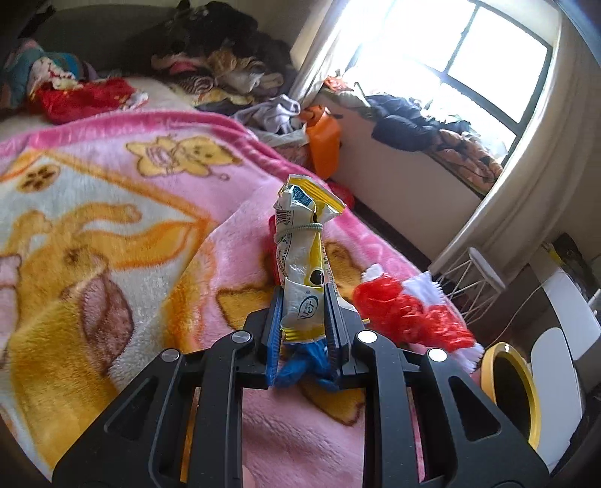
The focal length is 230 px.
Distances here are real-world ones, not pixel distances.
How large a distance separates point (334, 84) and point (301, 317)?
75.67 inches

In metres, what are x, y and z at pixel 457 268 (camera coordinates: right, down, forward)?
(0.826, 0.153, 1.009)

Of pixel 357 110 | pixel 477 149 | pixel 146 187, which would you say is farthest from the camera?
pixel 357 110

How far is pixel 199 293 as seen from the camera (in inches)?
6.54

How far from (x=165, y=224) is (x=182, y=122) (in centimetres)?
40.4

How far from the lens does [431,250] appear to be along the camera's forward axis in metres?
1.389

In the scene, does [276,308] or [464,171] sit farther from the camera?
[464,171]

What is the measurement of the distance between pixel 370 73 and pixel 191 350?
2401mm

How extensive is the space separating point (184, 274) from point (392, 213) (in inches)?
60.54

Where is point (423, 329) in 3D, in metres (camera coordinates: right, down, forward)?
(0.118, 0.086, 0.188)

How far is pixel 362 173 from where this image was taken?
1.554m

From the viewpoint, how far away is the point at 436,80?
1498 mm

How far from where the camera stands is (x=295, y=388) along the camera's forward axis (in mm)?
152

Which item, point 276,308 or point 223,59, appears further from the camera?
point 223,59

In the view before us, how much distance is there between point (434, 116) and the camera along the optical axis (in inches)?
47.41

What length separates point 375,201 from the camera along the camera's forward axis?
1563 millimetres

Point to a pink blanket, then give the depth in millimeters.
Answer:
[132, 233], 193 millimeters

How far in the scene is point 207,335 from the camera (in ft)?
0.501
